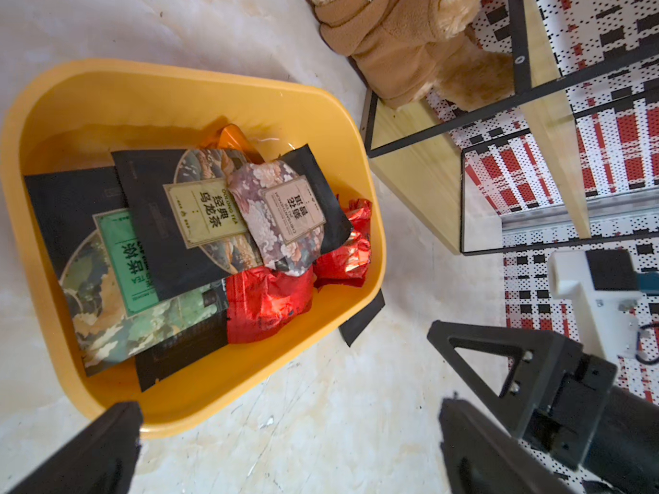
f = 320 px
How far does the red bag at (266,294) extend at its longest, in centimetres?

5.9

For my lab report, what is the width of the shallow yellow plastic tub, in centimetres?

16.5

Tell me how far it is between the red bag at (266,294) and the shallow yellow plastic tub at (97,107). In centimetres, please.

13.9

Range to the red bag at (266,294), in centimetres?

21.0

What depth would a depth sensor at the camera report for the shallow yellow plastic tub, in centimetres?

17.3

